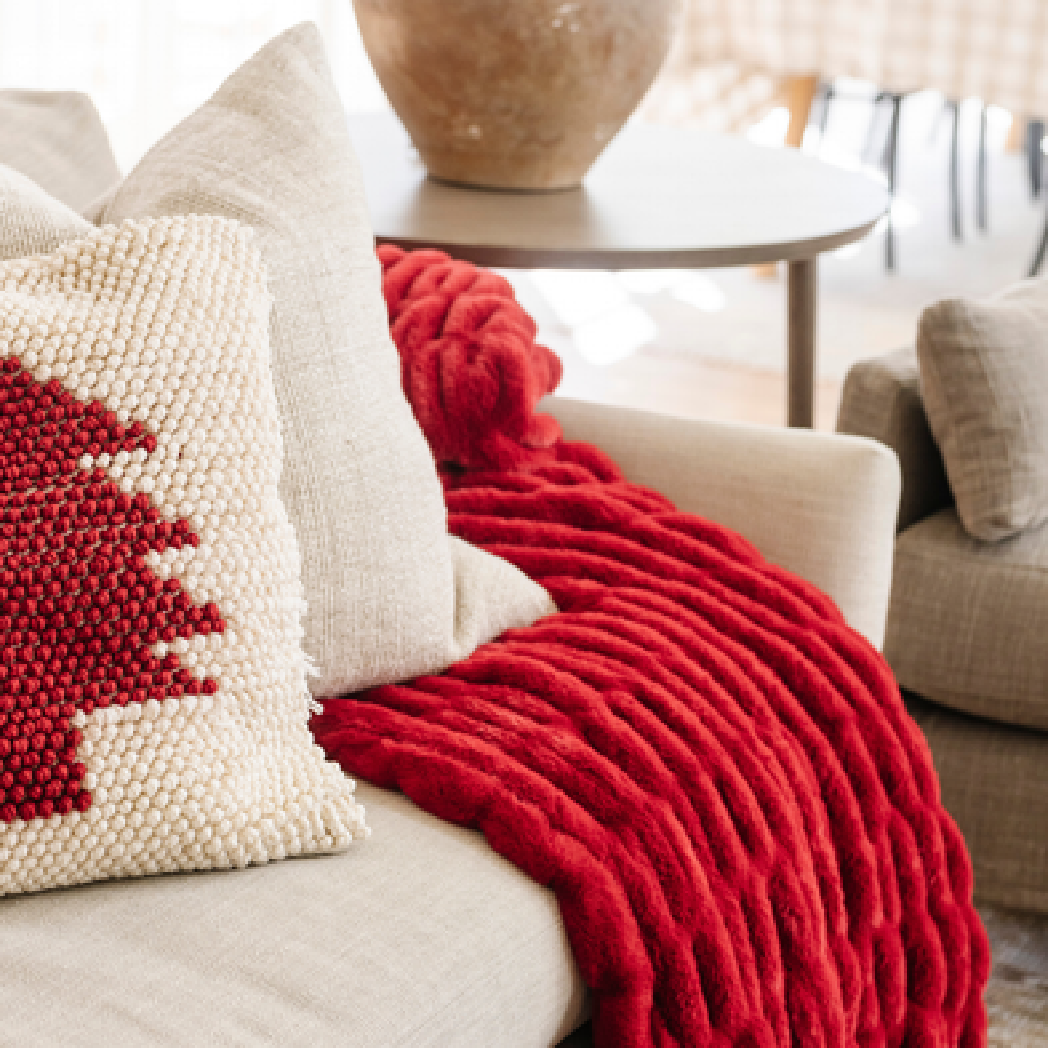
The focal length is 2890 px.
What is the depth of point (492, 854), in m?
2.12
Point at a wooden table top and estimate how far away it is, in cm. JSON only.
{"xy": [628, 206], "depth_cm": 308.6}
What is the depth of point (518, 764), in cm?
216.2
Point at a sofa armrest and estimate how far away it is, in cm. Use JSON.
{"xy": [766, 492], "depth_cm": 258.9}
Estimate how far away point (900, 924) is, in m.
2.38
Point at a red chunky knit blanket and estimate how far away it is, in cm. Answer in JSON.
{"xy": [713, 932], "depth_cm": 213.5}
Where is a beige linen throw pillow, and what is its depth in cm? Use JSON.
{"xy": [316, 326], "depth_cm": 222.3}
